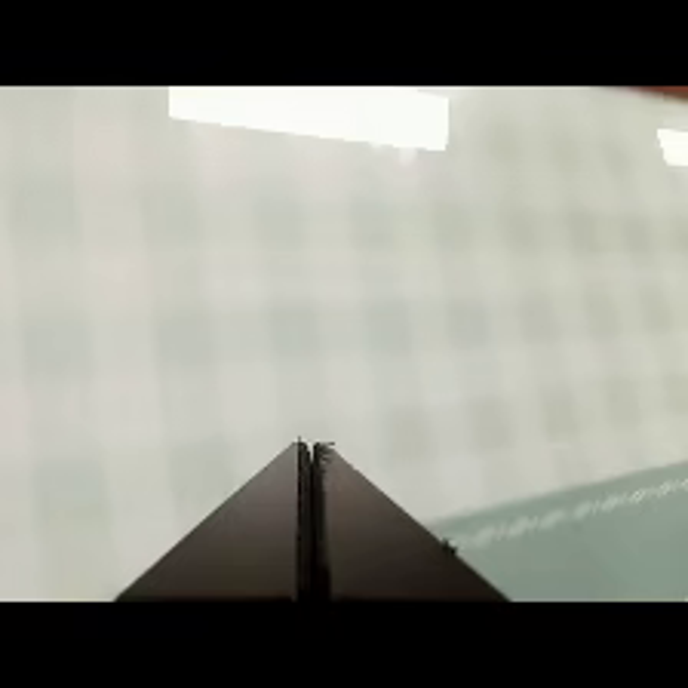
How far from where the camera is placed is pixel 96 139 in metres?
0.460

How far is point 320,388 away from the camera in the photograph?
1.624 feet

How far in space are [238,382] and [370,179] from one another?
19.5 centimetres

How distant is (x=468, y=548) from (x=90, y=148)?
0.367m

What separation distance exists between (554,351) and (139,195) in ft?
1.131

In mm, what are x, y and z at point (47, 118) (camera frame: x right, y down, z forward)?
(-166, -144, 447)

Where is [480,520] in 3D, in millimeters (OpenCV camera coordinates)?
(115, 119, 531)

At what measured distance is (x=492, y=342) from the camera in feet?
1.874

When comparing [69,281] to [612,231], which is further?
[612,231]

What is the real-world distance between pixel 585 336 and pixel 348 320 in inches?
8.79

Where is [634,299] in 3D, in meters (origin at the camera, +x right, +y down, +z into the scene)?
(0.278, -0.050, 0.654)

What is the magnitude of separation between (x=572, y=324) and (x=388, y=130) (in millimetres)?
219

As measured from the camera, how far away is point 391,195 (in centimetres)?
56.0

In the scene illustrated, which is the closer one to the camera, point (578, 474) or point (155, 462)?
point (155, 462)

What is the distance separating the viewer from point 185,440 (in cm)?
44.4

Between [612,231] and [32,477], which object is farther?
[612,231]

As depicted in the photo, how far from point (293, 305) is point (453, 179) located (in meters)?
0.189

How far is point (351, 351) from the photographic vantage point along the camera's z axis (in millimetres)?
512

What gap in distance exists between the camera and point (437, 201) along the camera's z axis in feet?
1.900

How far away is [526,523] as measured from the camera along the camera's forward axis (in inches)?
21.64

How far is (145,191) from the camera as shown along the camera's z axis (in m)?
0.468
